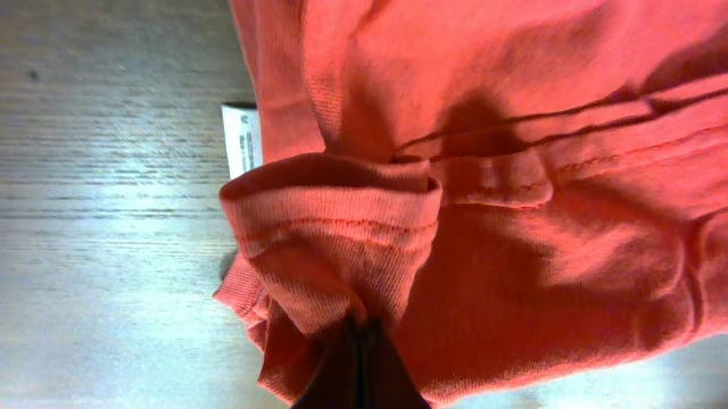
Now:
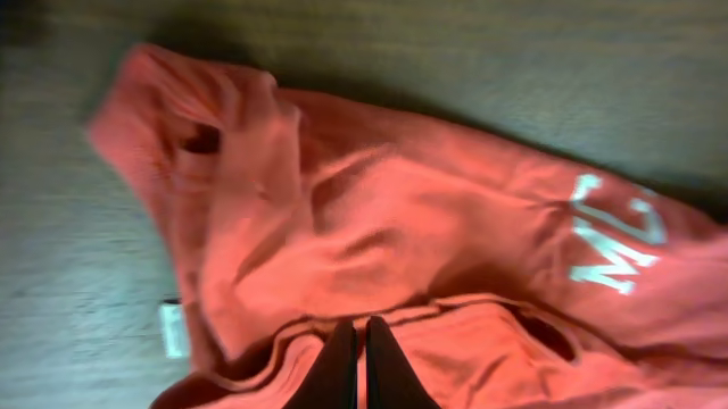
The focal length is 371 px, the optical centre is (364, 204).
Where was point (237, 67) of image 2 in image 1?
out of view
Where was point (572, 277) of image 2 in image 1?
out of view
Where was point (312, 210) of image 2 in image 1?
out of view
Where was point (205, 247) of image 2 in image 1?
out of view
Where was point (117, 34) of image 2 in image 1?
out of view
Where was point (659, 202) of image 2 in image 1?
out of view
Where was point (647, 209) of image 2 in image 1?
out of view
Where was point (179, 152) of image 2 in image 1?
out of view
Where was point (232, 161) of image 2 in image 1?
out of view
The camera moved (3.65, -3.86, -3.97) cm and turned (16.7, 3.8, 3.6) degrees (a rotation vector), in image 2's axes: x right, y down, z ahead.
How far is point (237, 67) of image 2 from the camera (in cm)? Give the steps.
In image 1: out of view, so can't triangulate
Depth ≈ 11.7 cm
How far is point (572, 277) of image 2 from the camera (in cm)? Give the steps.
In image 1: out of view, so can't triangulate
Depth ≈ 16.8 cm
